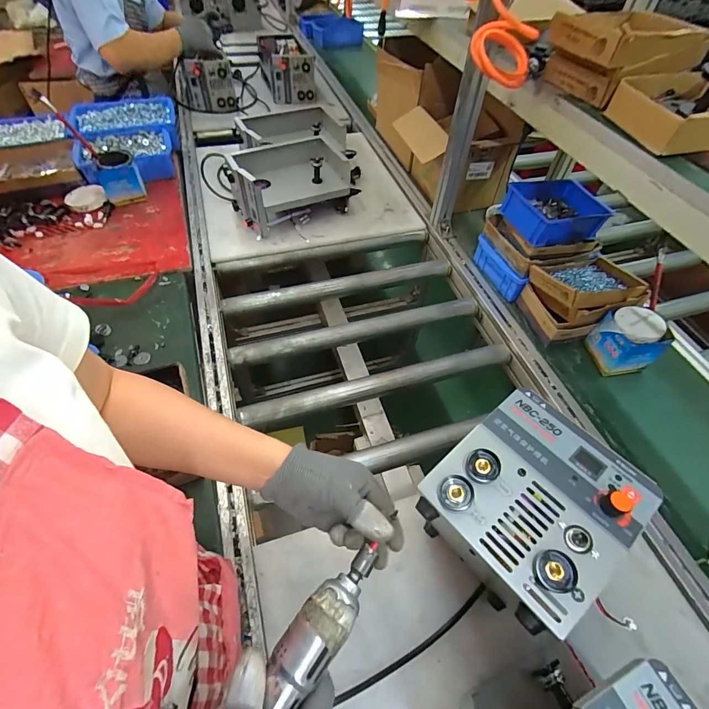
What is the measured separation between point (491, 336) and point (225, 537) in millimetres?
693

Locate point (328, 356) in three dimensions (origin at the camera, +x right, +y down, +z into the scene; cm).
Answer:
(-9.7, 0.9, 141.6)

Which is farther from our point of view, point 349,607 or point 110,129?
point 110,129

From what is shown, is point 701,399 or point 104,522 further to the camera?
point 701,399

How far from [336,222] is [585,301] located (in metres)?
0.657

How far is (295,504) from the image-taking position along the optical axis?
365mm

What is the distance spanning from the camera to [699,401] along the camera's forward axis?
2.455 feet

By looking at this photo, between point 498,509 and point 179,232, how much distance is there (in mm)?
964

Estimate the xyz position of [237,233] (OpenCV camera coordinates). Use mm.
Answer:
(-312, -324, 1000)

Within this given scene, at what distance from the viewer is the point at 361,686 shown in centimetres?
46.7

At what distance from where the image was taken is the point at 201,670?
32.5 cm

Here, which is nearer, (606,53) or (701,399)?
(606,53)

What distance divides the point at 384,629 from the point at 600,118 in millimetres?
822

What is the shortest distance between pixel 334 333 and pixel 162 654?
0.652 meters

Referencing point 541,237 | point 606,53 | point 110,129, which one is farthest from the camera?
point 110,129

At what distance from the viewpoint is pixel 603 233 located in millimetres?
1114

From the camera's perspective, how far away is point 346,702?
0.459 meters

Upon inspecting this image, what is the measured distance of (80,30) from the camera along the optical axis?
1.121 m

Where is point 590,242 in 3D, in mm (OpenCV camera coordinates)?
(520, -248, 825)

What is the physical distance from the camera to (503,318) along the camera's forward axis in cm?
86.4

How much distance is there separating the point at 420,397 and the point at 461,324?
383 millimetres

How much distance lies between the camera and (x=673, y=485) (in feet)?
2.092

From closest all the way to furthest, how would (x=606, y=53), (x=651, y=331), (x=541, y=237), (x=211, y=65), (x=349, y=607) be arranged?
(x=349, y=607) → (x=606, y=53) → (x=651, y=331) → (x=541, y=237) → (x=211, y=65)
